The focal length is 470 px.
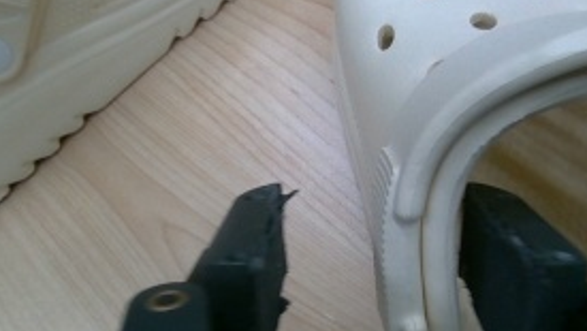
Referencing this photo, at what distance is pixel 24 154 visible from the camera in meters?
0.22

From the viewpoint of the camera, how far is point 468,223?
90 millimetres

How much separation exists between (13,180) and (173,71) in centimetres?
9.0

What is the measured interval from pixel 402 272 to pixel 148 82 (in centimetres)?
19.3

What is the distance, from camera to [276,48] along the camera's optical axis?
22.7 centimetres

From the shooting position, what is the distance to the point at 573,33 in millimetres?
68

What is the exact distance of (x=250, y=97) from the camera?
21.8 centimetres

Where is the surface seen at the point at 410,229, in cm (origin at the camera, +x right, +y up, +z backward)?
(2.1, -1.1, -7.9)

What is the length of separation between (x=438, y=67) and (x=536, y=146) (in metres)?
0.10

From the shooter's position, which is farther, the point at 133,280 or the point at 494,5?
the point at 133,280

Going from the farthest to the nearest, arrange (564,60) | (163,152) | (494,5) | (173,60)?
(173,60), (163,152), (494,5), (564,60)

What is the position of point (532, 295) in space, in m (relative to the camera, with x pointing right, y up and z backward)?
(0.036, -0.020, -0.066)

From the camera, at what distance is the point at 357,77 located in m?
0.12

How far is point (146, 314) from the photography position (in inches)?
2.61

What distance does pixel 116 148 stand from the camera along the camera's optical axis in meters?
0.23

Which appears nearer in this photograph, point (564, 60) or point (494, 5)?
point (564, 60)

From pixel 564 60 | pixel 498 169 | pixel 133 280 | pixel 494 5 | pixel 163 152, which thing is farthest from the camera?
pixel 163 152

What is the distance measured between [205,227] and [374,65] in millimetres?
109

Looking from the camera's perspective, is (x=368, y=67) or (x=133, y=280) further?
(x=133, y=280)

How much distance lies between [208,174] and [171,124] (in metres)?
0.03

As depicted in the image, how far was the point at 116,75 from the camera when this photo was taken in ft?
0.76

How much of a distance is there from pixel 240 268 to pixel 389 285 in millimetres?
28

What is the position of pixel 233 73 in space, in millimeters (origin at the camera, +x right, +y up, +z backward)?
(-28, 43, -227)
